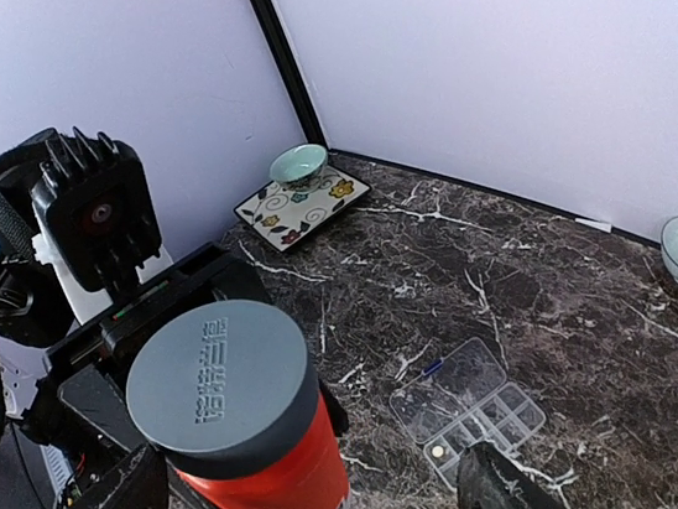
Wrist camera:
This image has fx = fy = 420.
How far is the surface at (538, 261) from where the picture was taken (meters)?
around 0.558 m
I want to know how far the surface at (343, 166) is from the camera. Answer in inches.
around 34.4 in
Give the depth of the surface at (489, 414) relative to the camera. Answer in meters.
around 0.433 m
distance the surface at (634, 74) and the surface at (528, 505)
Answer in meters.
around 0.547 m
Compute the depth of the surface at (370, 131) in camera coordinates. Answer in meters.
around 0.842 m
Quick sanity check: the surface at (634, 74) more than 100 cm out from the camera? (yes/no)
no
